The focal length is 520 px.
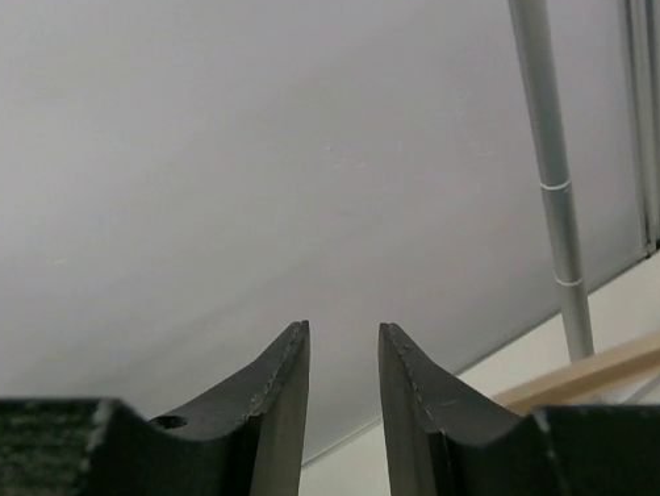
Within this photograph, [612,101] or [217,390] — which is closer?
[217,390]

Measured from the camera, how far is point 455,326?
723 mm

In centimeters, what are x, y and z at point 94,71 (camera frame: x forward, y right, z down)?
(43.2, -19.6, -14.7)

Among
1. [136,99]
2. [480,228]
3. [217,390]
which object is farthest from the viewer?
[480,228]

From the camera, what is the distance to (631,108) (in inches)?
24.03

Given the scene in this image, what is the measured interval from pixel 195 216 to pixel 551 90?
0.357 metres

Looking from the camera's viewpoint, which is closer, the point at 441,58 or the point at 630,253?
the point at 441,58

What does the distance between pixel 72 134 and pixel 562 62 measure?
50.1 cm

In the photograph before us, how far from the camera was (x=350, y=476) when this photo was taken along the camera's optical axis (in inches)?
25.32

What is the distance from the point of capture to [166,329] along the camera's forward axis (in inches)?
23.18

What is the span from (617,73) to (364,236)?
348 mm

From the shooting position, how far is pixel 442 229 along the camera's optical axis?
62.8 cm

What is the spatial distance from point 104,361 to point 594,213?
25.60 inches

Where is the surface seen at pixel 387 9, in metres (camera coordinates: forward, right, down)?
(0.476, 0.053, -0.222)

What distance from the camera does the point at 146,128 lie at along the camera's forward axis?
468 millimetres

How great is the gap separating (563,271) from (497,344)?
15.05 inches

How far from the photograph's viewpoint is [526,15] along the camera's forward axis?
274 mm

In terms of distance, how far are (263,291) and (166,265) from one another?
0.114 m

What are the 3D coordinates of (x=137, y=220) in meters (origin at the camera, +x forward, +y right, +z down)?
(0.510, -0.189, -0.028)

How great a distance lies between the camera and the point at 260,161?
1.696 ft

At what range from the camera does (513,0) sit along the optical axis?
27.2 cm

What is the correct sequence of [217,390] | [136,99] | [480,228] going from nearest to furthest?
[217,390], [136,99], [480,228]

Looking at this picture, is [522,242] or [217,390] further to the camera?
[522,242]
